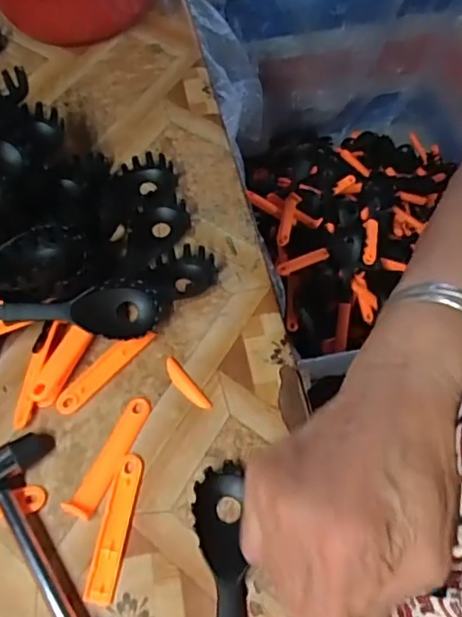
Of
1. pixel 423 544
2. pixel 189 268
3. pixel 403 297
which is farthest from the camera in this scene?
pixel 189 268

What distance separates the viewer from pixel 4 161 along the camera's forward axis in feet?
1.183

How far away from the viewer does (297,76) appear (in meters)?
1.235

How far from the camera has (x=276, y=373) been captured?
1.218 feet

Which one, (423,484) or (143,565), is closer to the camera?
(423,484)

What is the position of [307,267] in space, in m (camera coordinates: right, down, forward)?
(0.096, -0.053, 0.737)

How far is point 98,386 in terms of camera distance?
1.198 feet

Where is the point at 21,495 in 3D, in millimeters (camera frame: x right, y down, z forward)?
(-120, 107, 330)

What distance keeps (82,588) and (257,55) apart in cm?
113.5

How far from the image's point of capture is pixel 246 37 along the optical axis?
1.166 meters

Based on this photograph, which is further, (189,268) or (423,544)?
(189,268)

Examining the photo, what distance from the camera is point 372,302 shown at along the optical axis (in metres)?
0.773

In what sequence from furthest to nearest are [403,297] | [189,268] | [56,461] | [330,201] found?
[330,201] > [189,268] > [56,461] > [403,297]

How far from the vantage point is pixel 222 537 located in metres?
0.318

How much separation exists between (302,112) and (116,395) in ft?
3.383

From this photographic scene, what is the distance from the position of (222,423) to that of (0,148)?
229 mm

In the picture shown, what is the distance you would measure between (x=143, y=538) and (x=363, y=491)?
14.8 centimetres

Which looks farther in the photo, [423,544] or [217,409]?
[217,409]

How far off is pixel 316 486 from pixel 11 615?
18.8 centimetres

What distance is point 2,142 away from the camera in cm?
37.0

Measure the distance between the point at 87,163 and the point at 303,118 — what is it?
0.936 metres

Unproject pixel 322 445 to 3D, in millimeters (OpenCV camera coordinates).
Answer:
(39, 58, 253)

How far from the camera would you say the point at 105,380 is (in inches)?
14.49
